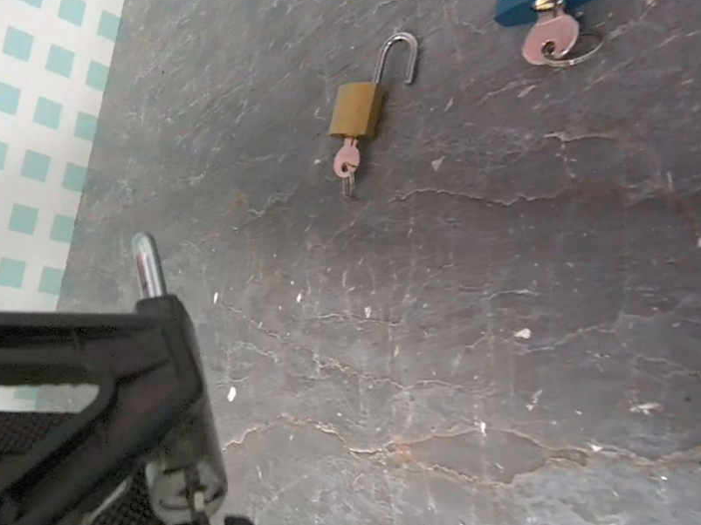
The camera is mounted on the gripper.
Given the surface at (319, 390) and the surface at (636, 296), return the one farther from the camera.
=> The surface at (319, 390).
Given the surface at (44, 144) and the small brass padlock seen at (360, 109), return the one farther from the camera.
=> The surface at (44, 144).
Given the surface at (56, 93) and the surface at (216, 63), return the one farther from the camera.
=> The surface at (56, 93).
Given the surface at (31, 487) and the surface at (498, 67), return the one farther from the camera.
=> The surface at (498, 67).
